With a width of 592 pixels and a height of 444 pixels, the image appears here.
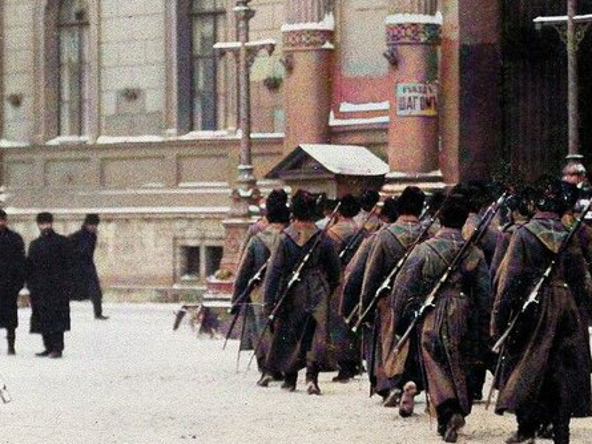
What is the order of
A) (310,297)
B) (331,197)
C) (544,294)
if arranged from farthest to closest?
(331,197) > (310,297) > (544,294)

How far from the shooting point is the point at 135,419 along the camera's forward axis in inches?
660

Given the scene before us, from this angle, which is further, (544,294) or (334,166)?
(334,166)

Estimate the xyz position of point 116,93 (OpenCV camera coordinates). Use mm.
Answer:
(-2892, -2070, 35035)

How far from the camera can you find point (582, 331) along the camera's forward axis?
50.1ft

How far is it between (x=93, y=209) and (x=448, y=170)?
678 centimetres

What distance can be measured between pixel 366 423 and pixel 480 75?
14.5 m

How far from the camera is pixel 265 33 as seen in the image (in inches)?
1293

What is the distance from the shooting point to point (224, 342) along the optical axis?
24.2 m

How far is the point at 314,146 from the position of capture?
30.2 metres

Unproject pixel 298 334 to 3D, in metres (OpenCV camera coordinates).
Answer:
(0.02, 1.03, 19.98)

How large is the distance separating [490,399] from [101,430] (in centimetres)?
378

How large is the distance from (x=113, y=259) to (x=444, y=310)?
1877cm

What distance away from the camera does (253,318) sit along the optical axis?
22.0 m

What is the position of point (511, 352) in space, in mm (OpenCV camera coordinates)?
(1491, 908, 15293)

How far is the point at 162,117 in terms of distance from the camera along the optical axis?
34253 millimetres

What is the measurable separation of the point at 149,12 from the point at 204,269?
14.6ft

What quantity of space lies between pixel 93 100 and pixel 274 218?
15169 mm

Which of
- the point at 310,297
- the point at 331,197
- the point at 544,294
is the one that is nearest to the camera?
the point at 544,294

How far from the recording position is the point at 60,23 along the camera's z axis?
36159mm

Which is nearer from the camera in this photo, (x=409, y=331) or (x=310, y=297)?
(x=409, y=331)

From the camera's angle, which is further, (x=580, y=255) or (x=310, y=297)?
(x=310, y=297)

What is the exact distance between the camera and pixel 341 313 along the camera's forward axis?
806 inches
